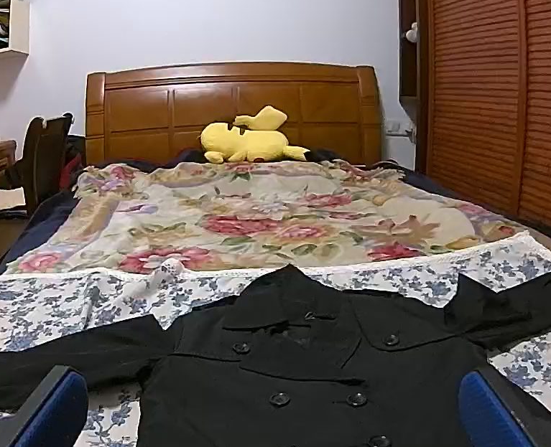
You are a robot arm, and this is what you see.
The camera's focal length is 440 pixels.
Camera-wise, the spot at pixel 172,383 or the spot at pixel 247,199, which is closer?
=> spot at pixel 172,383
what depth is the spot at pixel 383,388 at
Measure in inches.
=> 19.0
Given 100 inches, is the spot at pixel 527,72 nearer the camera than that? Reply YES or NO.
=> YES
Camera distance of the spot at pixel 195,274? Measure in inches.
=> 33.0
